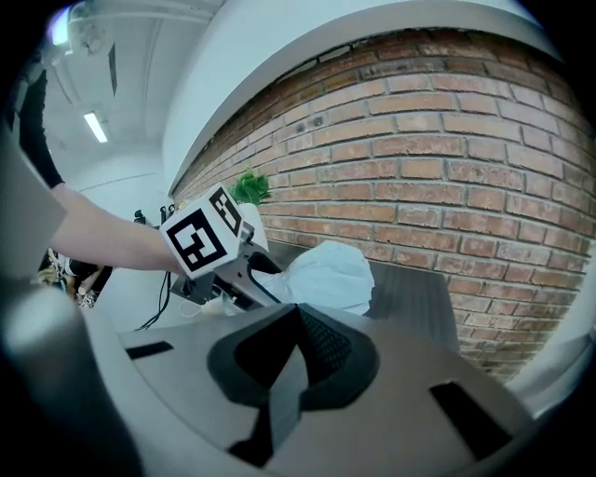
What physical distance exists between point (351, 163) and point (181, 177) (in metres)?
2.30

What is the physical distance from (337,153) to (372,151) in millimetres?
105

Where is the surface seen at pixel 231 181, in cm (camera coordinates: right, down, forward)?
(-41.5, -33.4, 79.4)

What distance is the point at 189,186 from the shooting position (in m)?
1.51

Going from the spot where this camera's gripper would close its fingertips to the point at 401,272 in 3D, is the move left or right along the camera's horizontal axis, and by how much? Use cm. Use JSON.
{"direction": "right", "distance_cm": 29.0}

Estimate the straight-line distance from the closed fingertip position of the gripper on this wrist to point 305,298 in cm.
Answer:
7.4

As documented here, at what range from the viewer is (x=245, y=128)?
23.16 inches

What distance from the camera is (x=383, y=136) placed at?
0.29 metres

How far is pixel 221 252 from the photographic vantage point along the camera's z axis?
0.12 m

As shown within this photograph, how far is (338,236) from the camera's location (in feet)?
1.53

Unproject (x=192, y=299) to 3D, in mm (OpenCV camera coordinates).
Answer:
(-158, 96, 170)

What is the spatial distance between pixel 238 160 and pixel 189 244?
748 mm

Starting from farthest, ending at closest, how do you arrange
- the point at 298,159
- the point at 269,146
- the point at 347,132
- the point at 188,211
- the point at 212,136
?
the point at 212,136 > the point at 269,146 > the point at 298,159 > the point at 347,132 > the point at 188,211

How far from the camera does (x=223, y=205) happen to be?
5.62 inches

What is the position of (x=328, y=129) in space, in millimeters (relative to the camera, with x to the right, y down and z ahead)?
(92, -329, 371)

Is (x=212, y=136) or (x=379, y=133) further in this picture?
(x=212, y=136)

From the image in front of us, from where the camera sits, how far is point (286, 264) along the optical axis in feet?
1.49

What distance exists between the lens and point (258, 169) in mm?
614

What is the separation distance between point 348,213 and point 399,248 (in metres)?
0.18

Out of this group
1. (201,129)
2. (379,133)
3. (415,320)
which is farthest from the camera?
(201,129)

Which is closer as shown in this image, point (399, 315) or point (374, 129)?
point (399, 315)

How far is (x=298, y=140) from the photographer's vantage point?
444 millimetres

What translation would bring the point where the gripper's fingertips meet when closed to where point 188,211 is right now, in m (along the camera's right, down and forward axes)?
(-0.092, -0.074, 0.001)

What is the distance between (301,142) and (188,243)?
48.1 centimetres

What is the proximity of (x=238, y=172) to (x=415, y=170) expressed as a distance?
795mm

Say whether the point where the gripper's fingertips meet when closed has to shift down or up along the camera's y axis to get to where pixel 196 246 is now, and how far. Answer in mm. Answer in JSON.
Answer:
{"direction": "up", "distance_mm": 42}

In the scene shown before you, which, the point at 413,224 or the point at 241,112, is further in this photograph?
the point at 241,112
